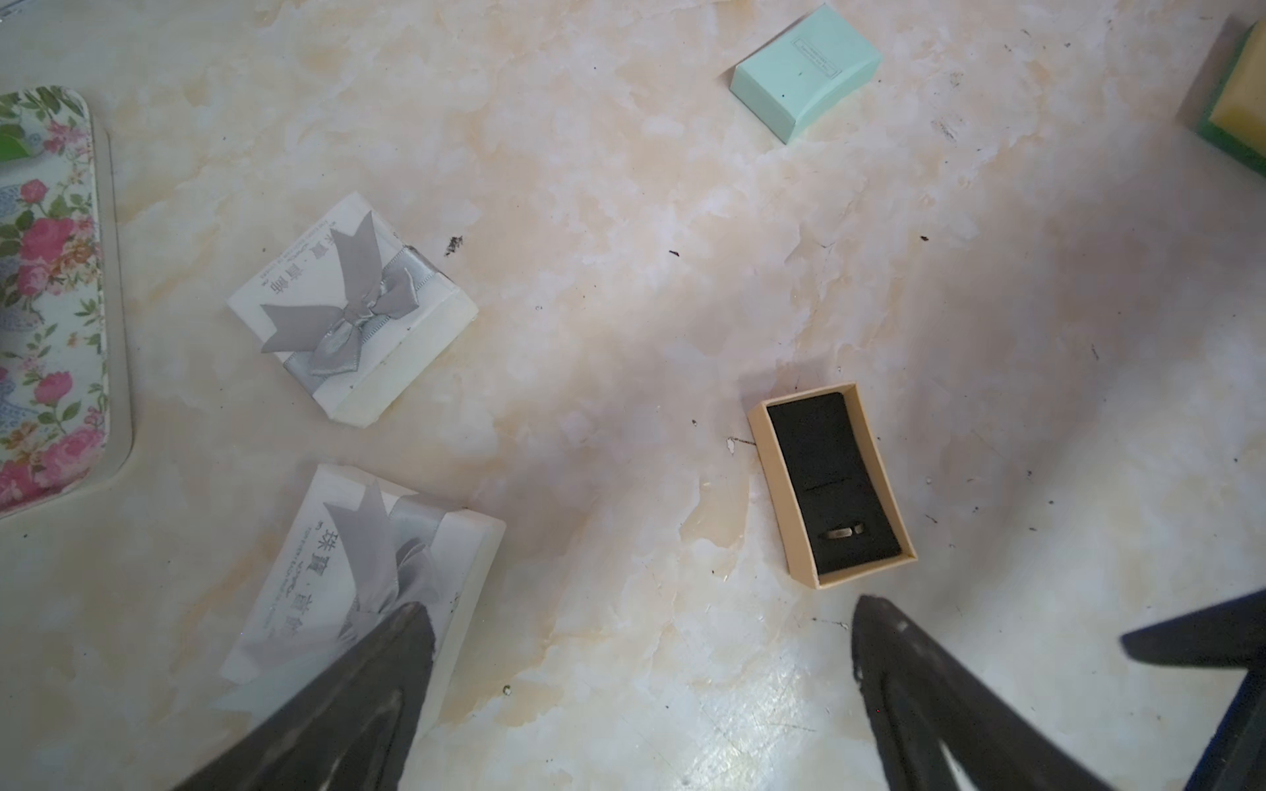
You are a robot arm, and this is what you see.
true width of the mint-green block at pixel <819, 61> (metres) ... 0.05
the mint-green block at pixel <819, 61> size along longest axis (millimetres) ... 81
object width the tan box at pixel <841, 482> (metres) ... 0.05
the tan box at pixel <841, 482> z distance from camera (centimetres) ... 21
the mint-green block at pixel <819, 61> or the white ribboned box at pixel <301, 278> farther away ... mint-green block
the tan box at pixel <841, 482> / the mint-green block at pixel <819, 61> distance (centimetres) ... 23
